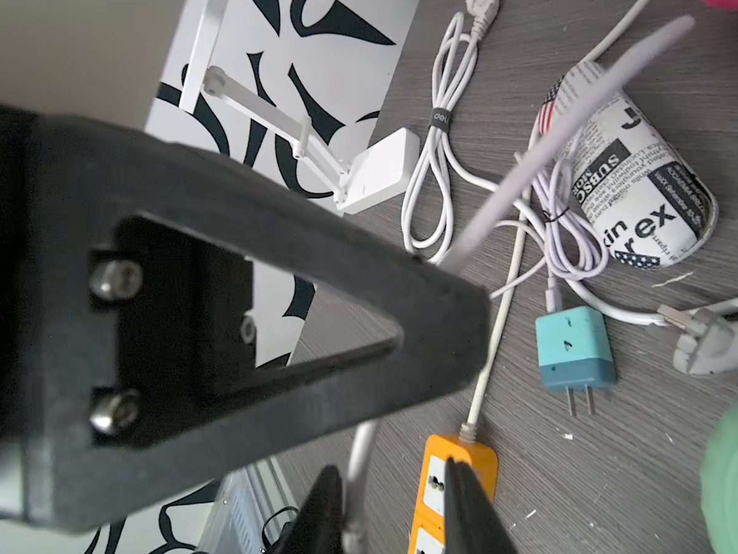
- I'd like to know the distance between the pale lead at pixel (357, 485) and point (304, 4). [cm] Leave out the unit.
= 59.1
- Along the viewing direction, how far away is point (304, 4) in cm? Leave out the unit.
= 53.6
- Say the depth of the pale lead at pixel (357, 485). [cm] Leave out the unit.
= 8.9
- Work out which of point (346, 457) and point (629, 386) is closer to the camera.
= point (629, 386)
